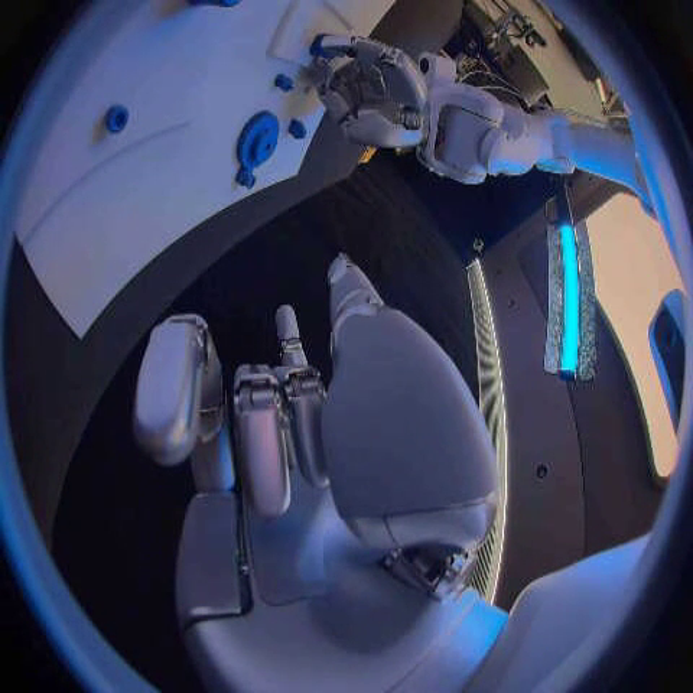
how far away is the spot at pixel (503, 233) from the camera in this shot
Around 214 cm.
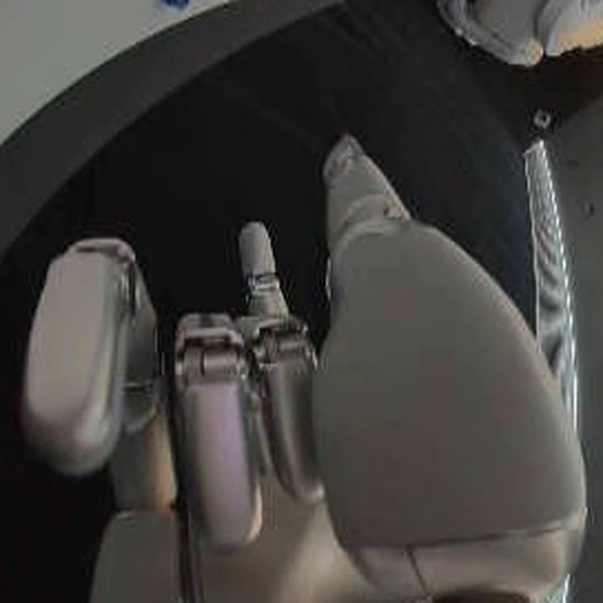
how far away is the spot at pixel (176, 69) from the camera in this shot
Around 30 cm.
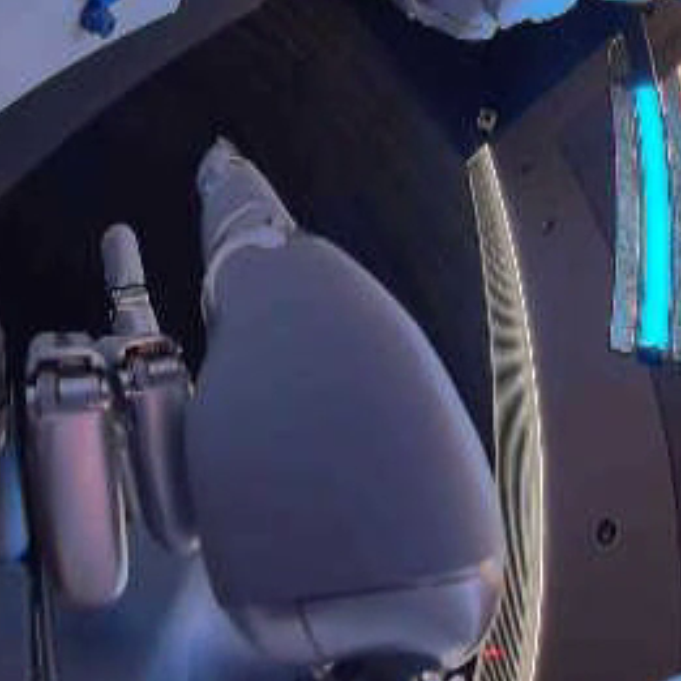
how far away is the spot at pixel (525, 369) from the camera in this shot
Around 167 cm.
